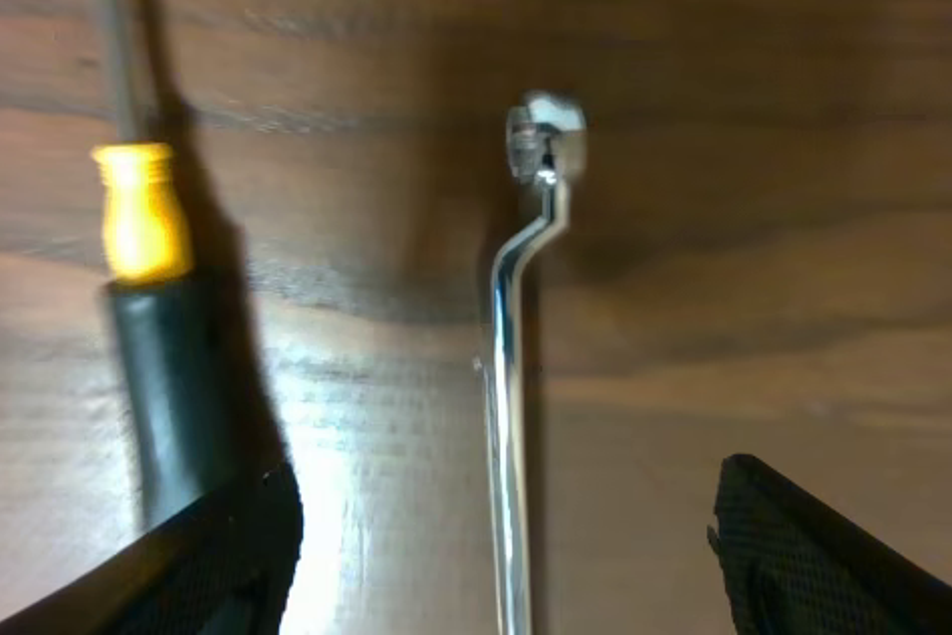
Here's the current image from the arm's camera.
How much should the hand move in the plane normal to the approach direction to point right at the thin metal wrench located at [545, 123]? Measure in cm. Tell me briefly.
It's 0.9 cm to the right and 4.5 cm up.

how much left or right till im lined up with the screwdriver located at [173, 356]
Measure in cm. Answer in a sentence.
In the left-right direction, the screwdriver located at [173, 356] is displaced from the claw by 5.7 cm to the left.

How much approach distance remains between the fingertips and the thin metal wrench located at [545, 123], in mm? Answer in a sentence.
The gripper's remaining advance to be level with the thin metal wrench located at [545, 123] is 53 mm.

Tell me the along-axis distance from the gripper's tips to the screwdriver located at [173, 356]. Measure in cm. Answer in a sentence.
In the gripper's forward direction, the gap from the tips to the screwdriver located at [173, 356] measures 2.6 cm.

